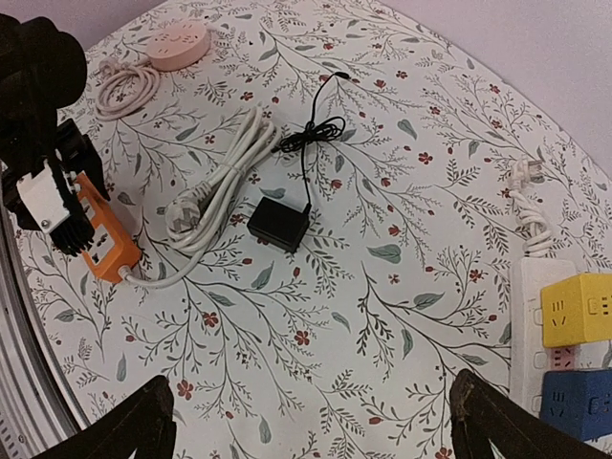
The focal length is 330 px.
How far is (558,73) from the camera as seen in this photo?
32.1 centimetres

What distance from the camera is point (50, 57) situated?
0.497ft

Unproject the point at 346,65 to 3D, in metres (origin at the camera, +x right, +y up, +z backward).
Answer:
(0.054, 0.224, -0.413)

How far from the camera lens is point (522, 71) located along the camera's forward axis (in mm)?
368

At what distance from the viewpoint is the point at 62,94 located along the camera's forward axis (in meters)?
0.17

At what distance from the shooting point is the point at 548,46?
0.31 metres

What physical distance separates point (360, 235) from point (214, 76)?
303 mm

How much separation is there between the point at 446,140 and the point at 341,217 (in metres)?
0.17

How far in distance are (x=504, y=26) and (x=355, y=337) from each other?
0.45 m

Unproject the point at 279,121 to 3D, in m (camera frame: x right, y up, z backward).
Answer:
(-0.033, 0.126, -0.376)

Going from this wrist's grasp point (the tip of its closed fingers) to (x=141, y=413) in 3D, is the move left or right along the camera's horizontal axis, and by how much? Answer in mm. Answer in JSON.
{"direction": "left", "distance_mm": 47}

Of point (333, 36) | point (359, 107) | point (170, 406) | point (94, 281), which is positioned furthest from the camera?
point (333, 36)

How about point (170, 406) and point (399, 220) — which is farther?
point (399, 220)

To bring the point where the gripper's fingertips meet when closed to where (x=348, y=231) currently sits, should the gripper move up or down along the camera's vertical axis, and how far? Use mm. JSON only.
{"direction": "up", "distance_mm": 49}

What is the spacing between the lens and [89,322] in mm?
290

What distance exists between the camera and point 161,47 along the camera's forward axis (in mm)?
411

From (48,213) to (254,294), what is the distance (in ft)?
0.65

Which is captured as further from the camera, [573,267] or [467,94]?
[467,94]

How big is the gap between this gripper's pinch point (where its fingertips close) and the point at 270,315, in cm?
20.4

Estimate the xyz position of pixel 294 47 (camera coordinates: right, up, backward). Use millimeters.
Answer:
(-20, 266, -432)

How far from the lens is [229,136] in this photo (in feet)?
1.22

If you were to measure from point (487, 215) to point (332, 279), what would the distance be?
18.6cm

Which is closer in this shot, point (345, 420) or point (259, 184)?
point (345, 420)

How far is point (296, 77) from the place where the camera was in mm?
405

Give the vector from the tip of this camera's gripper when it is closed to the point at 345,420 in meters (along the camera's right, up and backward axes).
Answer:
(0.033, -0.118, -0.160)

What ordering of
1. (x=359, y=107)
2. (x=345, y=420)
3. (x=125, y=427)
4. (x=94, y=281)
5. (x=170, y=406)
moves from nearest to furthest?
(x=125, y=427) → (x=170, y=406) → (x=345, y=420) → (x=94, y=281) → (x=359, y=107)

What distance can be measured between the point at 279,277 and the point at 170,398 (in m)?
0.21
